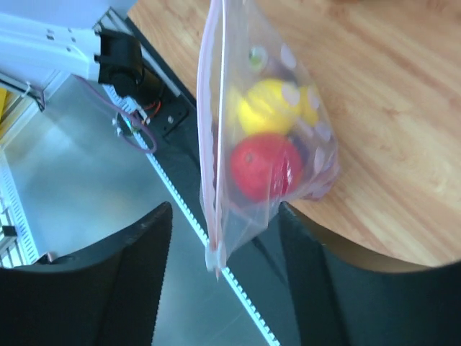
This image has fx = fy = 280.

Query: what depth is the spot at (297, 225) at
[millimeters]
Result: approx. 113 mm
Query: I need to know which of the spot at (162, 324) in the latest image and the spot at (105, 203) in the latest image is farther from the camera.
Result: the spot at (105, 203) in the latest image
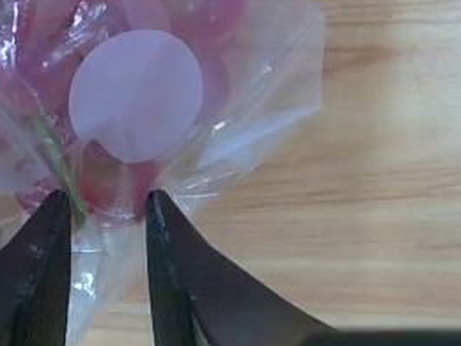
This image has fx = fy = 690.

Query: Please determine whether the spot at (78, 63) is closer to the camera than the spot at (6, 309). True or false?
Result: false
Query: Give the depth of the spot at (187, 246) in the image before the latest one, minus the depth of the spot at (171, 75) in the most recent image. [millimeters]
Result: 349 mm
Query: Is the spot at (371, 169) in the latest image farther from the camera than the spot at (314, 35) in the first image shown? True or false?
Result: false
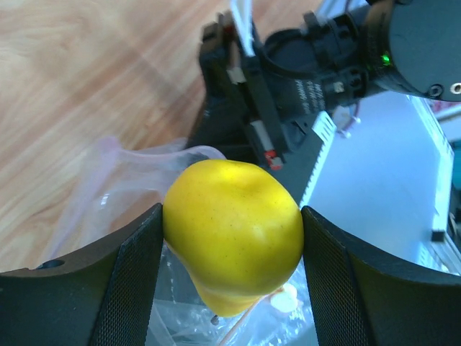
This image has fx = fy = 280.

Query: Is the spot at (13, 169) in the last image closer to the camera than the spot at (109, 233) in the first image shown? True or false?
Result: true
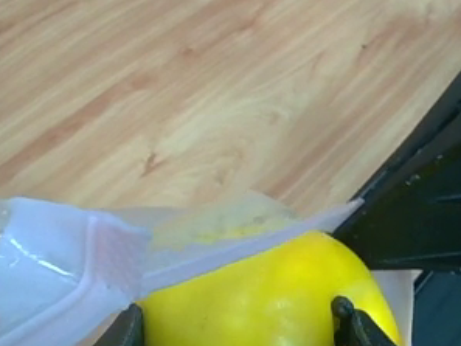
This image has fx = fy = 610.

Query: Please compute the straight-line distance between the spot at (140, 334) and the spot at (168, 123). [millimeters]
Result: approx. 363 mm
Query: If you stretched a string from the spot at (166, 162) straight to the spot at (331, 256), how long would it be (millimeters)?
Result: approx. 330 mm
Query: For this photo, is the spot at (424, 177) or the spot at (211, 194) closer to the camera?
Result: the spot at (424, 177)
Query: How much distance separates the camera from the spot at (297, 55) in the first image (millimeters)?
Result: approx. 467 mm
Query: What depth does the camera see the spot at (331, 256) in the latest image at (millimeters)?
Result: approx. 144 mm
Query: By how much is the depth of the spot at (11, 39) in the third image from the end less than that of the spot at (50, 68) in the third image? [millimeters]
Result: 94 mm
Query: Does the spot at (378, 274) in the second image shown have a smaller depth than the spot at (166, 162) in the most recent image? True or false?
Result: true
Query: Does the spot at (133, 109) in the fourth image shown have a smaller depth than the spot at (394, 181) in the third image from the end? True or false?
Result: false
